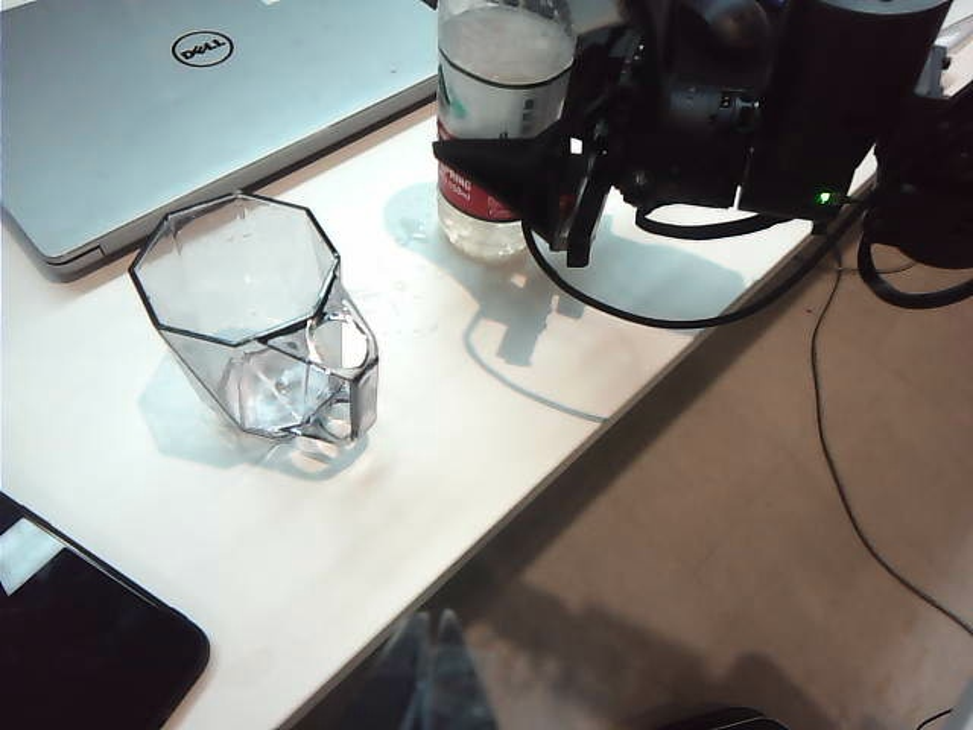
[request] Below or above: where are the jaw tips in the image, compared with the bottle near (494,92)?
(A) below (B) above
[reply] (A) below
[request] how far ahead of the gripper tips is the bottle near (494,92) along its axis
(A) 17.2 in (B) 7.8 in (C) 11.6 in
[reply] (C) 11.6 in
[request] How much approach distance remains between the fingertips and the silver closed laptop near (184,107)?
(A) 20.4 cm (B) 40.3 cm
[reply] (B) 40.3 cm
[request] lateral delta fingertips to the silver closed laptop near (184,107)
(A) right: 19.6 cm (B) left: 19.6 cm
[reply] (B) left: 19.6 cm
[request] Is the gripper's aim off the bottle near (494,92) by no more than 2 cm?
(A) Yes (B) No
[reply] (B) No
